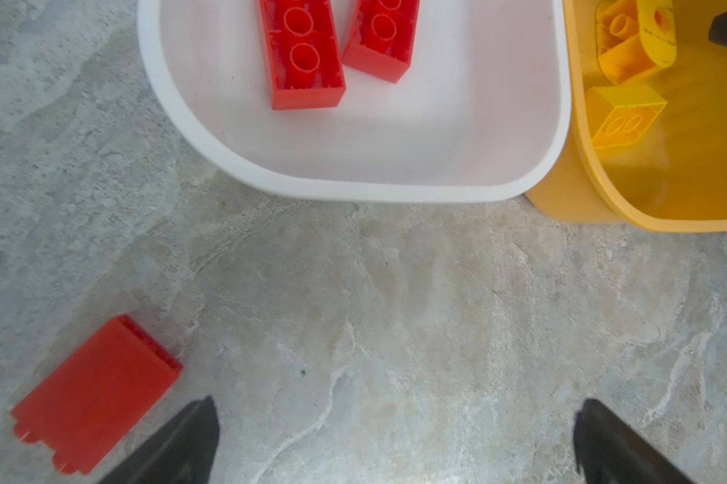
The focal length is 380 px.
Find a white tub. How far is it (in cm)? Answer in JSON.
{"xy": [450, 136], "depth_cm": 21.3}
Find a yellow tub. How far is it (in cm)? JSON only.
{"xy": [697, 178], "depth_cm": 25.8}
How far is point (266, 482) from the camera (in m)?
0.161
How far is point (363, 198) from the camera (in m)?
0.125
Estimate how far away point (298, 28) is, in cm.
17.2
